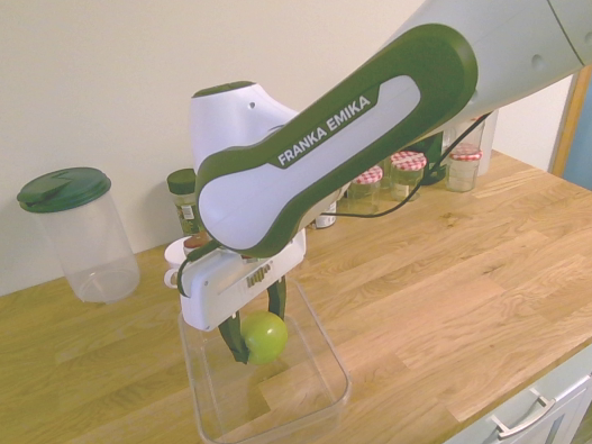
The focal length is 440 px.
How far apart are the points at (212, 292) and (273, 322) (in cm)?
16.7
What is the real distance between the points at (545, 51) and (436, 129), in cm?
8.0
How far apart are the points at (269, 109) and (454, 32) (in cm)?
21.2
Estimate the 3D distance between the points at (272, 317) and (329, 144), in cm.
37.8
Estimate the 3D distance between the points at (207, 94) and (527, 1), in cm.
29.0
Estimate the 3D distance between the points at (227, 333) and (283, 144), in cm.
31.8
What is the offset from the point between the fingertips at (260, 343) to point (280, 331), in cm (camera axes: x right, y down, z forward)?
2.7, -1.5, 1.7
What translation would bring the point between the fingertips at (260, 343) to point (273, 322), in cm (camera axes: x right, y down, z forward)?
1.7, -2.8, 1.7
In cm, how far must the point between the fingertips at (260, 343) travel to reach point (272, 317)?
4.1
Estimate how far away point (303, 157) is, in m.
0.322
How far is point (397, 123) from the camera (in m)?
0.293
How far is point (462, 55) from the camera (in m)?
0.270
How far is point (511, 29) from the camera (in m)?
0.272
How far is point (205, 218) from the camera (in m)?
0.372
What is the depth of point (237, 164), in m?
0.344
